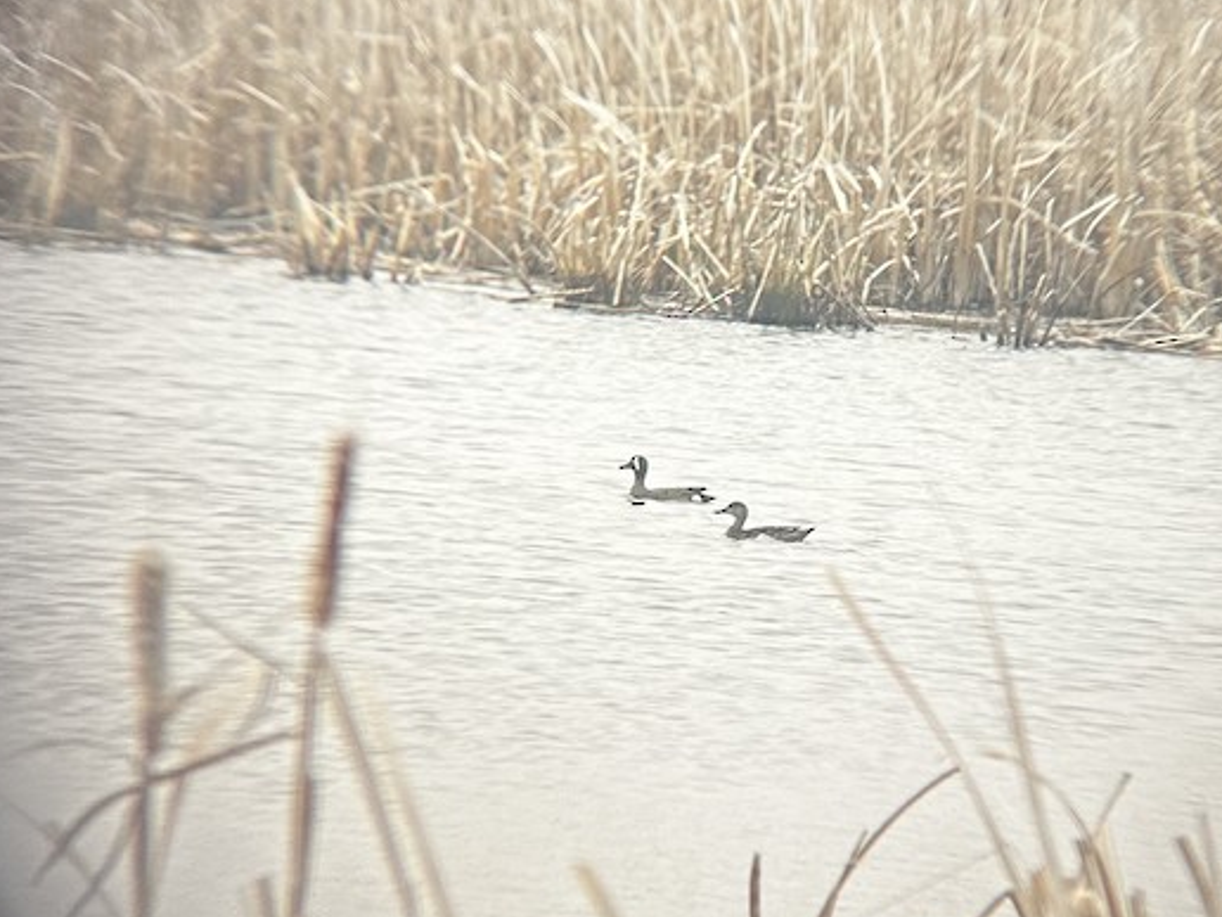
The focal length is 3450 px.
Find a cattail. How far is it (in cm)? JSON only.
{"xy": [330, 536], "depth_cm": 279.7}
